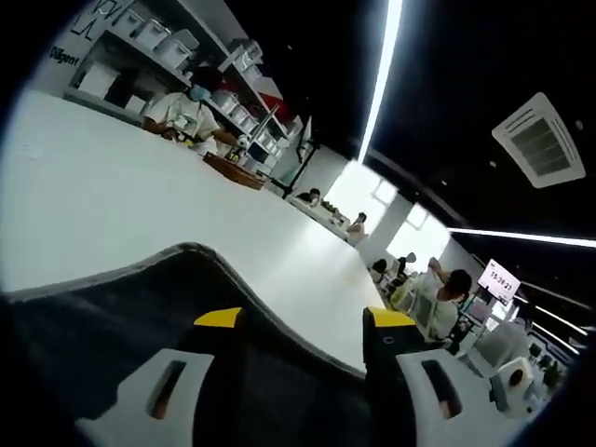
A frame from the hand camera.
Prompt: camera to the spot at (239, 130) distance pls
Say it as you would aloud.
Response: two thousand nine hundred five millimetres

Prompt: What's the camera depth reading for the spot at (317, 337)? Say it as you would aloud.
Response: one hundred ninety-seven millimetres

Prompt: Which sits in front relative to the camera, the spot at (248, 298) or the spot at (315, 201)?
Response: the spot at (248, 298)

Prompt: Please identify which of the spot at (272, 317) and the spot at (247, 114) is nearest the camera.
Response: the spot at (272, 317)

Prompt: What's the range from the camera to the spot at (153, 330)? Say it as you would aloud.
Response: eighty-five millimetres

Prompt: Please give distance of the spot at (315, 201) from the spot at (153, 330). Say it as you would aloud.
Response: three thousand four hundred seven millimetres

